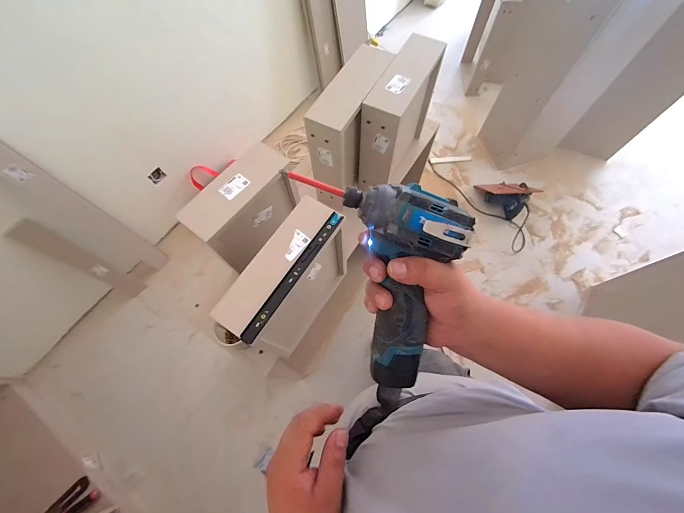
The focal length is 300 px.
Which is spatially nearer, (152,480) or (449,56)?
(152,480)

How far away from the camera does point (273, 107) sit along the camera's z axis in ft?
7.23

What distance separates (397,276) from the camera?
0.28 metres

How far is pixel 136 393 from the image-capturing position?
4.640ft

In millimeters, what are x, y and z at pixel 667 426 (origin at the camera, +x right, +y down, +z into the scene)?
(221, 116, 205)

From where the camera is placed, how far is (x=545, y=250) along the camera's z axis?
1613 mm

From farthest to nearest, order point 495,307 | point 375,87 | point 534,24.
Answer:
point 534,24, point 375,87, point 495,307

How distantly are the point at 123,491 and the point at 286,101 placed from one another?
7.723 ft

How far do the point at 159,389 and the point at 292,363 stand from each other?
0.68 meters

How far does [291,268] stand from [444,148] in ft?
5.68

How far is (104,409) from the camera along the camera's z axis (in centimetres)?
133.4

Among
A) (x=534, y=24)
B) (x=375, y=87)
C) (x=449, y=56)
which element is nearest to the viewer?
(x=375, y=87)

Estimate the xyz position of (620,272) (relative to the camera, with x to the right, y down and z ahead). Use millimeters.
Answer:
(1443, 81, 1558)

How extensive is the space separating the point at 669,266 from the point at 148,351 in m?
2.30

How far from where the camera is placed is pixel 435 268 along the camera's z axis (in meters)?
0.28

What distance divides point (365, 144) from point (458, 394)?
0.68 m

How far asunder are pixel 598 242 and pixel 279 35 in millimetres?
2215

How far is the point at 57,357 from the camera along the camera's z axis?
1402 millimetres

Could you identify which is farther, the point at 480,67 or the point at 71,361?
the point at 480,67

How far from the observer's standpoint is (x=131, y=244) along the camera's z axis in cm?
153.7

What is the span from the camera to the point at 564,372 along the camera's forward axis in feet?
1.04

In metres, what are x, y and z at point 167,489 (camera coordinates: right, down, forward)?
(-0.783, 1.045, 1.349)

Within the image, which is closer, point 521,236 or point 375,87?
point 375,87
